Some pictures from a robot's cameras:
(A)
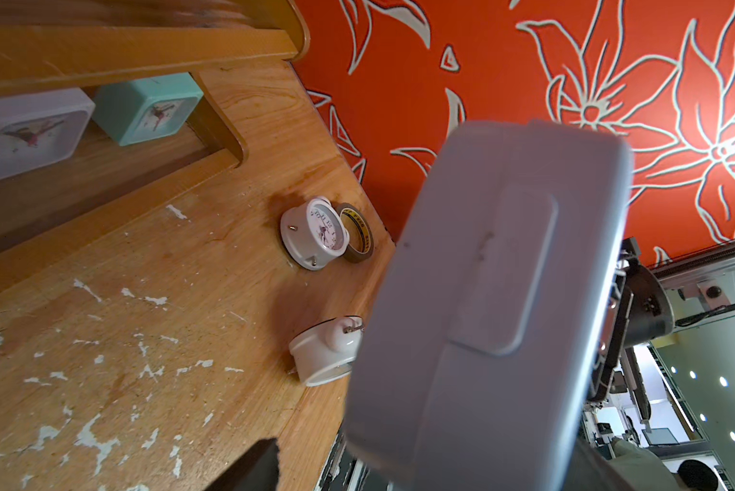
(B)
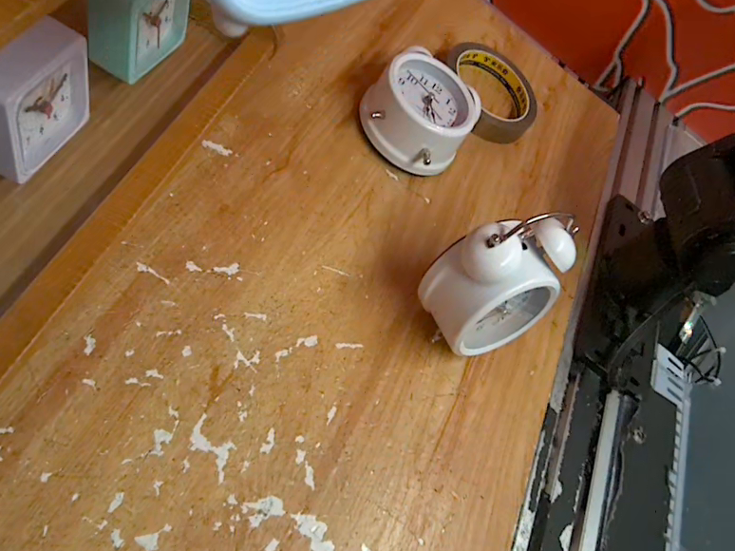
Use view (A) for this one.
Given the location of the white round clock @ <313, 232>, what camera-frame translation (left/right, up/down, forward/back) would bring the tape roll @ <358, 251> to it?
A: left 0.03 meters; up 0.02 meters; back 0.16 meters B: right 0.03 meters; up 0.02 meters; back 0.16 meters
A
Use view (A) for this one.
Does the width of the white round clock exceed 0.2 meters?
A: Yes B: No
B
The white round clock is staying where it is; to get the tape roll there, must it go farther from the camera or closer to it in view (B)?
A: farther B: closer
B
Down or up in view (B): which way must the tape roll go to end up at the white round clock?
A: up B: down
B
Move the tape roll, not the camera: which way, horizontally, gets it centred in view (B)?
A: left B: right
A
